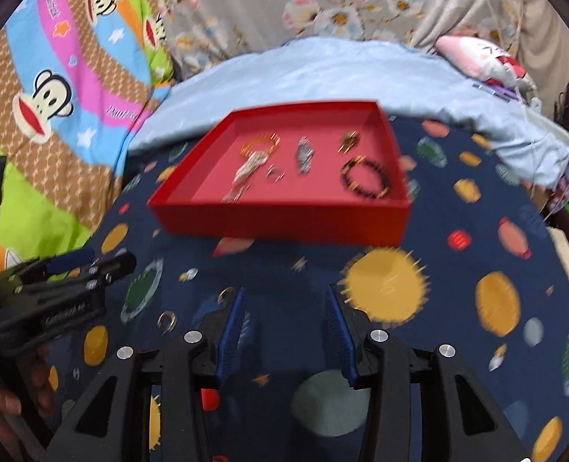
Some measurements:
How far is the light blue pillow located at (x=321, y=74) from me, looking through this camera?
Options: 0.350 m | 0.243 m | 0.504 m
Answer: 0.504 m
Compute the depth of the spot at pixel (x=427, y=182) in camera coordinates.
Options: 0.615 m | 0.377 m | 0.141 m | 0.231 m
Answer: 0.231 m
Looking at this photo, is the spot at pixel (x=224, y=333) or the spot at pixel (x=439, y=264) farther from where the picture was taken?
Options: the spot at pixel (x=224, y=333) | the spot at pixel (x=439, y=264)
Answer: the spot at pixel (x=439, y=264)
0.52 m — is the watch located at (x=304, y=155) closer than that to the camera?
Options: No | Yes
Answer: Yes
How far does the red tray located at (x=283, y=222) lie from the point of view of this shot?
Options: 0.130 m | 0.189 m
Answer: 0.189 m
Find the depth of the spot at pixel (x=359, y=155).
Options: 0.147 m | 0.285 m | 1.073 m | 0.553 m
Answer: 0.285 m
